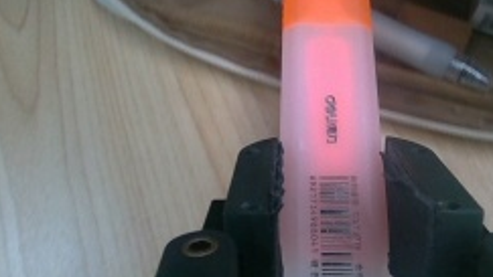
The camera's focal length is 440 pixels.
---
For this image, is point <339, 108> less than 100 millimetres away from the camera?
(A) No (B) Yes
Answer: B
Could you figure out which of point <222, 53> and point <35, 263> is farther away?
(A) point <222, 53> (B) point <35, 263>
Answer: A
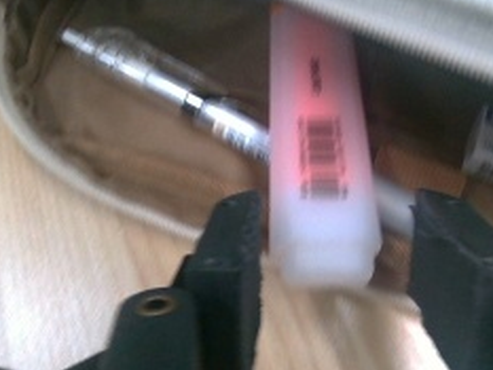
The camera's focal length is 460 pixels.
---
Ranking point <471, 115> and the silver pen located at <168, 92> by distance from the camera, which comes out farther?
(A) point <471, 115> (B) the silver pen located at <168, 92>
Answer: B
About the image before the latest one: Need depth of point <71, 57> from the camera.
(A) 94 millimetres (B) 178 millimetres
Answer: B
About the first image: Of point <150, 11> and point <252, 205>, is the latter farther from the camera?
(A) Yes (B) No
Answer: B
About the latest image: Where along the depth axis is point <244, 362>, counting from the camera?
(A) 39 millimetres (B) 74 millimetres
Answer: B
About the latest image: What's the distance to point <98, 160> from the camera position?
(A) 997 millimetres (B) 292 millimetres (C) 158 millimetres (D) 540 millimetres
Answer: C
